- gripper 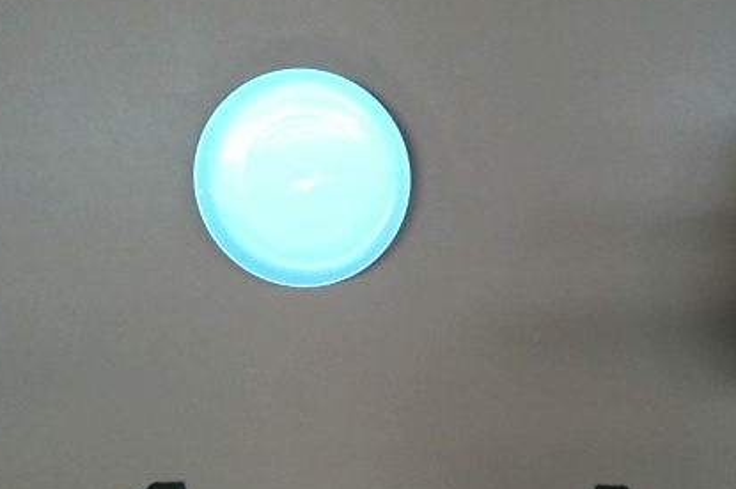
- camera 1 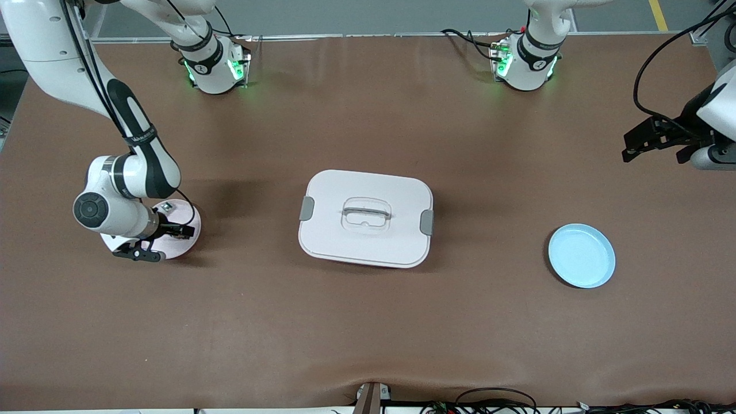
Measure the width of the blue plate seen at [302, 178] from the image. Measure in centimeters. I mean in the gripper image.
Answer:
18.5 centimetres
